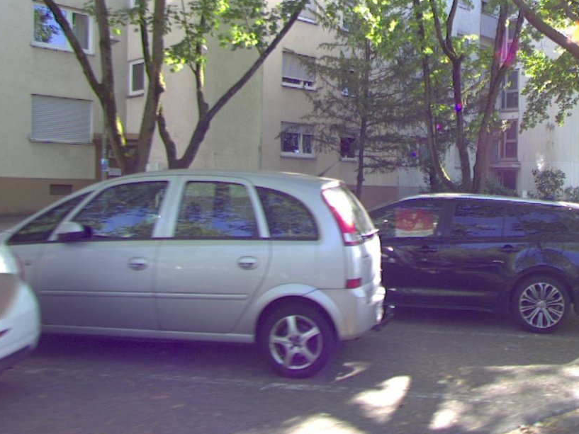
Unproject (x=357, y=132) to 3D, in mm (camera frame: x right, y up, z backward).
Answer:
(3125, 3685, -31541)

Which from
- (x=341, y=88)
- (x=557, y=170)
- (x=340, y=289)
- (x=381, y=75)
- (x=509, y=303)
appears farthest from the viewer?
(x=557, y=170)

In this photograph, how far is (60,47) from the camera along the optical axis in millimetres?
22562

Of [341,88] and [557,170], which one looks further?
[557,170]

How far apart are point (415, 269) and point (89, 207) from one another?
3630mm

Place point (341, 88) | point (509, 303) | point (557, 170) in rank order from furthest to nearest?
point (557, 170)
point (341, 88)
point (509, 303)

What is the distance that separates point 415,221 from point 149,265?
131 inches

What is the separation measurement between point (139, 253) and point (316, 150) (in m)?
24.2

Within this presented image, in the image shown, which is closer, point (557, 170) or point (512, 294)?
point (512, 294)

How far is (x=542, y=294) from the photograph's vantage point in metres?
7.46

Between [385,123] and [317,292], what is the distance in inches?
922

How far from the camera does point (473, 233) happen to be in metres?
7.67

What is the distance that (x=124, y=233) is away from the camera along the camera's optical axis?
248 inches

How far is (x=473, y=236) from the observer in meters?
7.55

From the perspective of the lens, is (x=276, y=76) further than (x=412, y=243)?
Yes

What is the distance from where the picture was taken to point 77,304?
19.6ft

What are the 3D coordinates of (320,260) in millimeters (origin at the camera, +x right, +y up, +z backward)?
(261, -338, -5629)

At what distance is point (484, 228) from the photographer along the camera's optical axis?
7706mm

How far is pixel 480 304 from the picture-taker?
757cm

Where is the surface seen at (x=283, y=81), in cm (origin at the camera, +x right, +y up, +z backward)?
(-17, 528, -2848)

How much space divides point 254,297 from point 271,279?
0.19 metres

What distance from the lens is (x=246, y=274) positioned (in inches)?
225

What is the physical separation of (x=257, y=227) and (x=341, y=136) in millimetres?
25175
